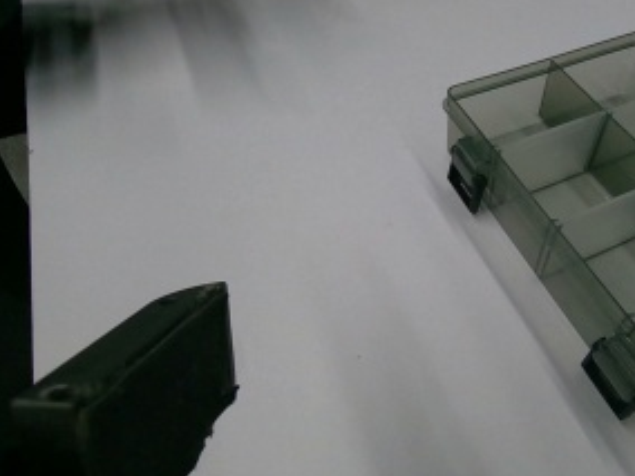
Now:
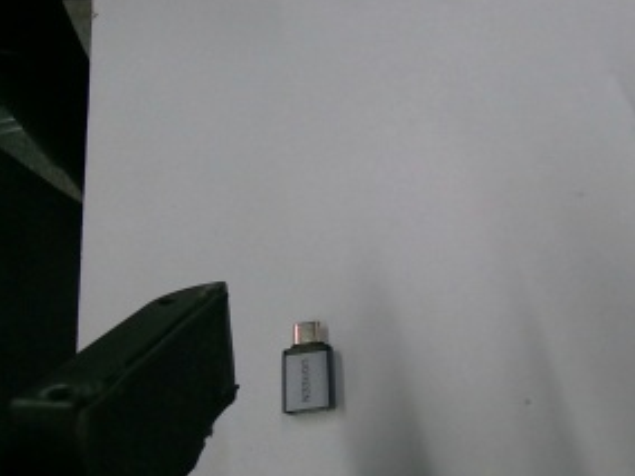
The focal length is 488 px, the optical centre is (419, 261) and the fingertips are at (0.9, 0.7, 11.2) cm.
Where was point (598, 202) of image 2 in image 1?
[399, 227]
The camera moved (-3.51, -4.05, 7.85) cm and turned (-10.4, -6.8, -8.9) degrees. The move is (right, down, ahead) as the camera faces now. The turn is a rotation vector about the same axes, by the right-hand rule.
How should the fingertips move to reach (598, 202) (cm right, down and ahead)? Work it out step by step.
Match in image 1: (399, 227)
Lens distortion: small
Without the rotation = (399, 227) rotated by (10.4, 6.8, 8.9) degrees = (470, 138)
Disparity in x = 470 − 598 = -128 px
Pixels from centre = 470 − 419 = 51 px
Depth = (focal length × move right − pixels from centre × move ahead) / disparity = (488 × (-3.51) − 51 × 7.85) / (-128) = (-1712.88 − 400.35) / (-128) = -2113.23 / (-128) = 16.5 cm
Right of the camera = (x − centre x) × depth / focal length = (598 − 419) × 16.5 / 488 = 6.1 cm
Down from the camera = (y − centre y) × depth / focal length = (202 − 261) × 16.5 / 488 = -2.0 cm
Offset = (right, down, depth) − fingertips = (6.1, -2.0, 16.5) − (0.9, 0.7, 11.2) = (5.2, -2.7, 5.3) cm
Between the fingers? no
